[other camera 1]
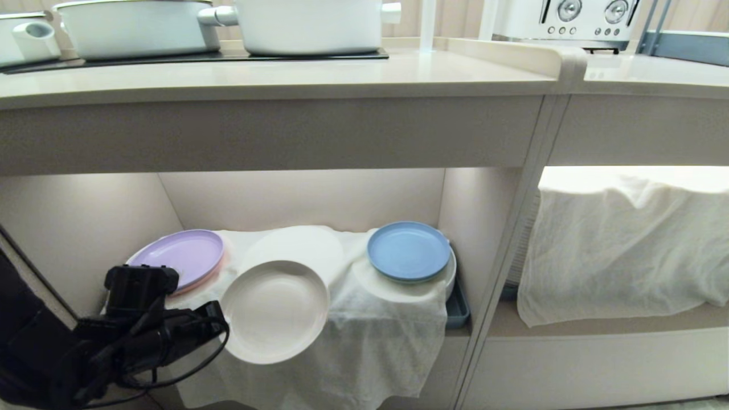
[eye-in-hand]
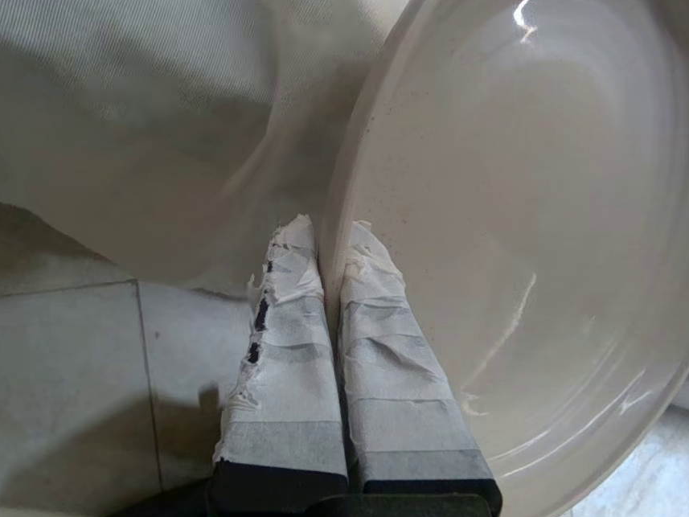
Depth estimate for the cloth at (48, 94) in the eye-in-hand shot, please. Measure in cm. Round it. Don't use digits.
Seventeen centimetres.
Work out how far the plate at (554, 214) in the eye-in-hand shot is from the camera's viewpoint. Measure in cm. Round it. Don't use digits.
Twenty centimetres.
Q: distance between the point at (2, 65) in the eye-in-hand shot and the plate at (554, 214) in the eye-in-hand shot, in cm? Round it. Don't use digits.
Twenty centimetres.
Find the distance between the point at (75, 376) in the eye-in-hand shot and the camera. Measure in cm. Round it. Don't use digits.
Fifty-five centimetres.
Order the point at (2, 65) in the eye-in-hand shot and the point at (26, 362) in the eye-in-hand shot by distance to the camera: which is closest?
The point at (2, 65) in the eye-in-hand shot.
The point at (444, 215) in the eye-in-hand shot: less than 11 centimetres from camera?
No.
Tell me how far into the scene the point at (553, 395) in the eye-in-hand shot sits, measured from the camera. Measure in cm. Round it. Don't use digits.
Twenty-one centimetres.
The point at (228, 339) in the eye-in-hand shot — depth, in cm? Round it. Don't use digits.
Sixty-five centimetres.
